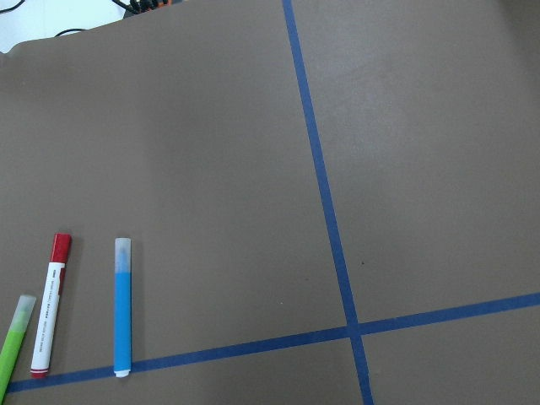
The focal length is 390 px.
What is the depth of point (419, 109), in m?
0.390
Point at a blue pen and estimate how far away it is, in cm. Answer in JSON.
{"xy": [122, 244], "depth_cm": 40.5}
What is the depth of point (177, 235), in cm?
40.3
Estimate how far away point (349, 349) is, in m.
0.350
